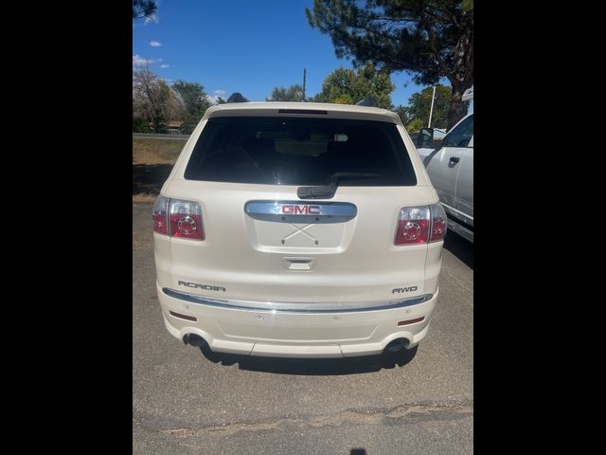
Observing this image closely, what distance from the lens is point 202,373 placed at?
244cm

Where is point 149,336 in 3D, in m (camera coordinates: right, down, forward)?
(-1.31, 0.92, 2.88)

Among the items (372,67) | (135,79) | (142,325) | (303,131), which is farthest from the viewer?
(135,79)

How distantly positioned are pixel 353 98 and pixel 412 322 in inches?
1948

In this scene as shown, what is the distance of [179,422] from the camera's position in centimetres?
203

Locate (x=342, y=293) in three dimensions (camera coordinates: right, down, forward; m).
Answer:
(0.22, 0.37, 1.91)

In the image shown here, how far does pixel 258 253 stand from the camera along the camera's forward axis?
1.86 metres

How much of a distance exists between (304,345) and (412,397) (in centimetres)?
88

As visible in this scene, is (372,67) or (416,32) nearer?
(416,32)

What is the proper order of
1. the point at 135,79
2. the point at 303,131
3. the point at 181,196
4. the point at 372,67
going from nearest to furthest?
1. the point at 181,196
2. the point at 303,131
3. the point at 372,67
4. the point at 135,79

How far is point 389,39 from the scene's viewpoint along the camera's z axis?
12586mm

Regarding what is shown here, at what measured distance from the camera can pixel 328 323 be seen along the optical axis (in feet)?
6.34

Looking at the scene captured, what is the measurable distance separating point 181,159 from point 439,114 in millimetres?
63723

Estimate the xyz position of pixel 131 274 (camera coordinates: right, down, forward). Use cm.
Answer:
(-83, 23, 164)

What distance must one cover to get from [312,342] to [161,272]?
3.28ft

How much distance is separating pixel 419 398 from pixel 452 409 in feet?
0.65

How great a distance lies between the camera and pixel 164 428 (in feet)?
6.50

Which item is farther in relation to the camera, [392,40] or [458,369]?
[392,40]

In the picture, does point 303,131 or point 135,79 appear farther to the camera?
point 135,79

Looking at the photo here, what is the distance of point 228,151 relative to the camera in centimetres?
220

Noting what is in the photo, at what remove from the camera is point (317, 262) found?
188 centimetres

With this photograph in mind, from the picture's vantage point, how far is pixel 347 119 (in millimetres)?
2195

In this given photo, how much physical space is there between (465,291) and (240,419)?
2848 millimetres
